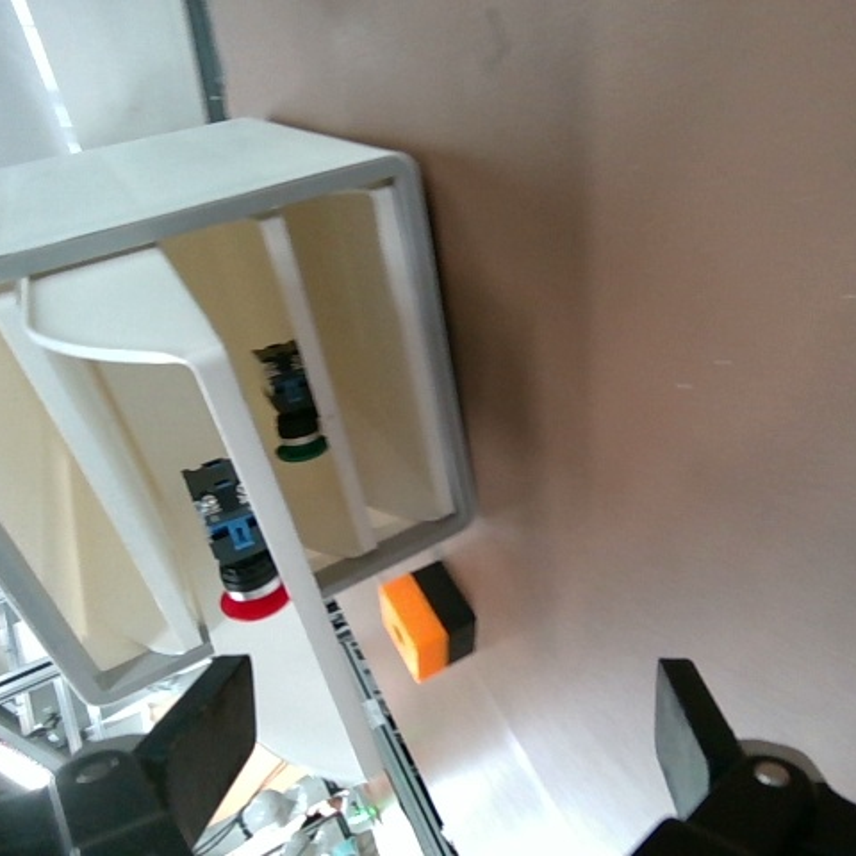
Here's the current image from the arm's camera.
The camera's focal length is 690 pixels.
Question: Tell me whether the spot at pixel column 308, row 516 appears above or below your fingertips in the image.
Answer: The spot at pixel column 308, row 516 appears above the fingertips in the image.

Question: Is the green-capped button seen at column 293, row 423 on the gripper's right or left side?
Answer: Left, no doubt.

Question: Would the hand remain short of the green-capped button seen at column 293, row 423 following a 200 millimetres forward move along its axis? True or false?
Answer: True.

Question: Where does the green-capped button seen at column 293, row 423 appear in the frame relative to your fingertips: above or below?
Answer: In the frame, the green-capped button seen at column 293, row 423 is above the fingertips.

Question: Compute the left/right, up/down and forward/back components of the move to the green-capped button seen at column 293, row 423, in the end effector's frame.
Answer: You'd move 128 millimetres to the left, 44 millimetres up and 307 millimetres forward.

